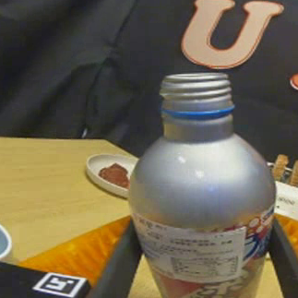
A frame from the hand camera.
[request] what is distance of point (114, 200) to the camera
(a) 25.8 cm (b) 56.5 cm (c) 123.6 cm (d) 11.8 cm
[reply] (b)
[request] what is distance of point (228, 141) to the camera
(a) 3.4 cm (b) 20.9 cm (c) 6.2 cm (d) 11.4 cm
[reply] (d)
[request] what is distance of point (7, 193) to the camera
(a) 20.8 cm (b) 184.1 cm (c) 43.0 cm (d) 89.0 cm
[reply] (c)
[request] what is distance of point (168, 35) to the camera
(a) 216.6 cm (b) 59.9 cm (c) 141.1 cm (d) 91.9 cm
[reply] (d)
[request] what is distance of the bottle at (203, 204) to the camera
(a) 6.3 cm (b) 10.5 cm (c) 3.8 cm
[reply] (b)
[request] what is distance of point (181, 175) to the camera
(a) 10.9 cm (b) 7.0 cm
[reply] (a)
